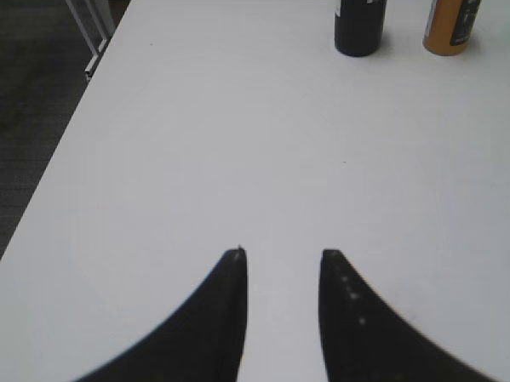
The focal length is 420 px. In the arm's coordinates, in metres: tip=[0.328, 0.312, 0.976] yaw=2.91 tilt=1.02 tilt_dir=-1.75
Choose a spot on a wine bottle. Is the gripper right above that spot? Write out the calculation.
Wine bottle: at (362, 16)
Going straight down, the gripper lands: below the picture
Offset right in the picture ≈ 0.084 m
Offset up in the picture ≈ 0.387 m
Picture right, in the arm's axes = (cos(yaw), sin(yaw)) = (cos(2.91), sin(2.91)) = (-0.973, 0.230)
Picture up, in the arm's axes = (-sin(yaw), cos(yaw)) = (-0.230, -0.973)
Move = offset right × picture right + offset up × picture up = 0.084 × (-0.973, 0.230) + 0.387 × (-0.230, -0.973) = (-0.171, -0.357) m
New position = tip + move = (0.328, 0.312) + (-0.171, -0.357) = (0.157, -0.045) m
Length of the move = √((-0.171)² + (-0.357)²) = 0.396 m
Lined up (within 0.02 m)? 0.396 ≥ 0.02, so no
